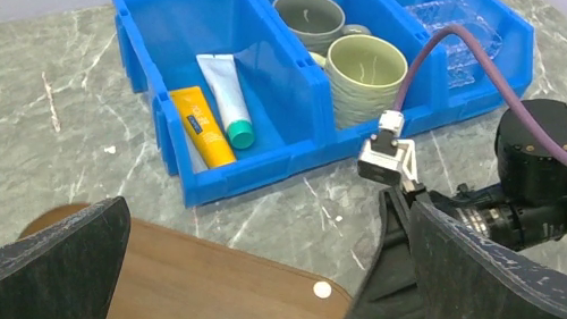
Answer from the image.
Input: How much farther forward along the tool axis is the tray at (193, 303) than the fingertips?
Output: Approximately 2.9 in.
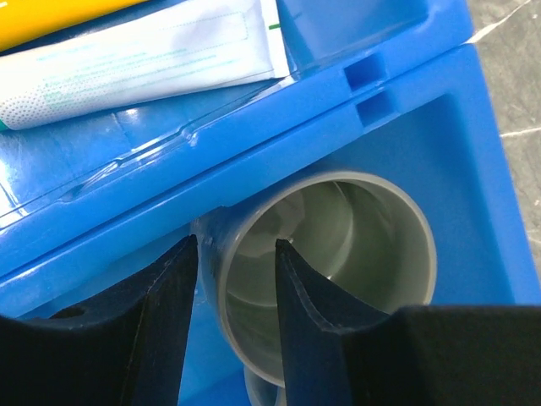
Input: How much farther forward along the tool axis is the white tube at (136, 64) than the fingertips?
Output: Approximately 3.0 in.
